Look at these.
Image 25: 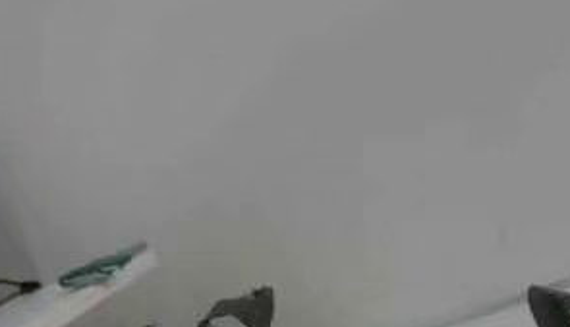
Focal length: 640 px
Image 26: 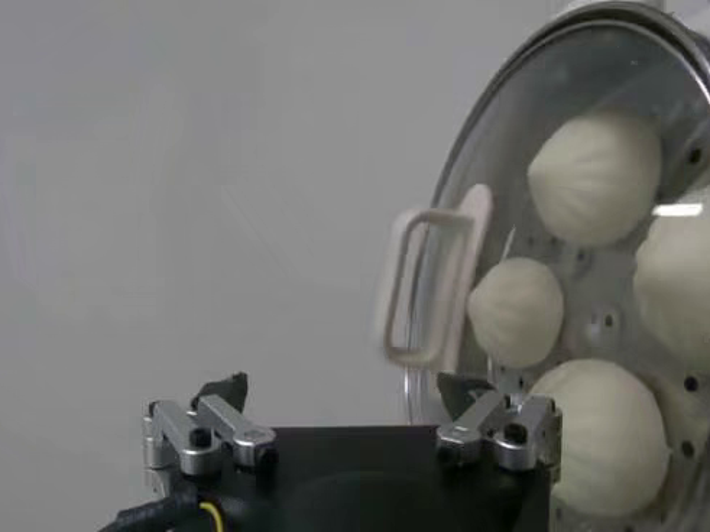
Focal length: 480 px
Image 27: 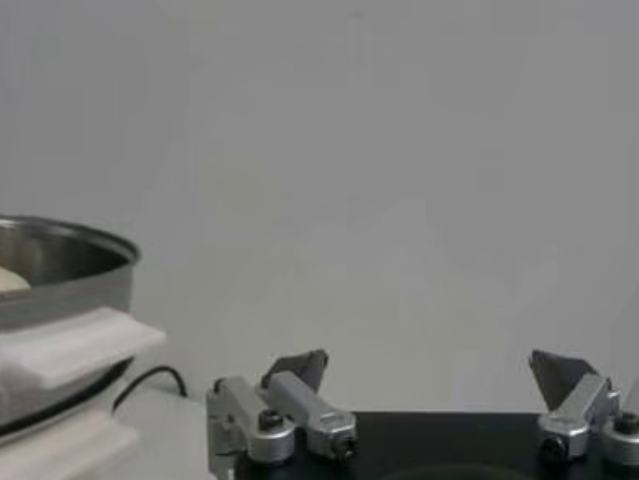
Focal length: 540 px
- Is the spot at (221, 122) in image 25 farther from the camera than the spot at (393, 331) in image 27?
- Yes.
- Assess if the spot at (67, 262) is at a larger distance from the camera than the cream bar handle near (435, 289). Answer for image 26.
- Yes.
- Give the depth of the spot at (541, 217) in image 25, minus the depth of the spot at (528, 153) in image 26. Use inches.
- 11.8 inches.
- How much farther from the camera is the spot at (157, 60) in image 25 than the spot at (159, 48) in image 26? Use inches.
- 7.9 inches.
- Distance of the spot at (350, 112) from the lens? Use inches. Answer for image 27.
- Around 22.8 inches.
